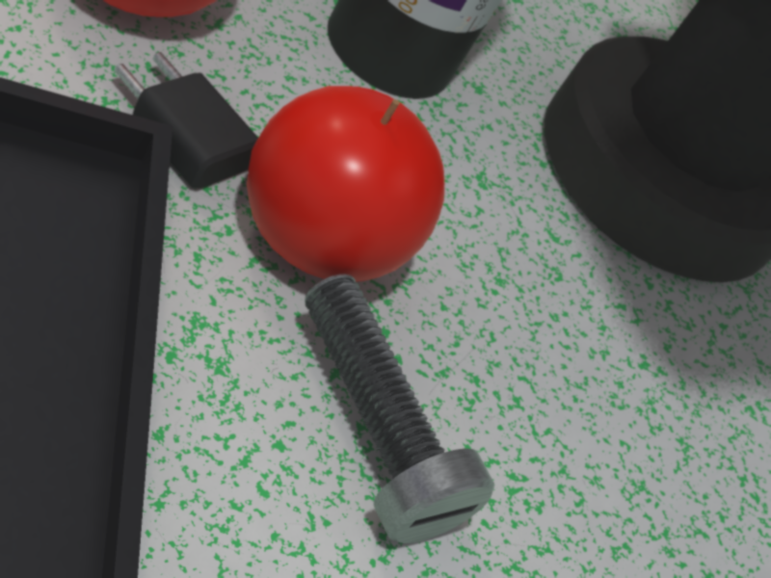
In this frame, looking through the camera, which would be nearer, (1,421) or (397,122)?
(1,421)

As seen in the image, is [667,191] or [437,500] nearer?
[437,500]

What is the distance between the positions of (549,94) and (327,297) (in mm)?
217

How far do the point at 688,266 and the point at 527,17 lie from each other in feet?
0.524

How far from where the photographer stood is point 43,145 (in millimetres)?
502

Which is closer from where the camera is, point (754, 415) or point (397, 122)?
point (397, 122)

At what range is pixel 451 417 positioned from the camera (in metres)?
0.509

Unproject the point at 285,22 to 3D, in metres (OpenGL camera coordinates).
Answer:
(-0.042, 0.113, -0.607)

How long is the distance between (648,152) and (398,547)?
0.731 feet

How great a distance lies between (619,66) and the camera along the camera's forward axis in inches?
24.83

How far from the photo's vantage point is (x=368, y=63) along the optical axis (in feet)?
1.966

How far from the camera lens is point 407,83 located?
1.980 ft

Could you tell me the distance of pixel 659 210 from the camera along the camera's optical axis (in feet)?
1.927

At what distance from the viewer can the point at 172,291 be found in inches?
19.28

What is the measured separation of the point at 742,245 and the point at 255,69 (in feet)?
0.705

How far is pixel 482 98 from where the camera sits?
63.4cm

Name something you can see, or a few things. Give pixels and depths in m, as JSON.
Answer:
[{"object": "bolt", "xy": [396, 422], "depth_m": 0.461}]

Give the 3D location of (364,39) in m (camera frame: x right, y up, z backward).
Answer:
(-0.009, 0.104, -0.594)
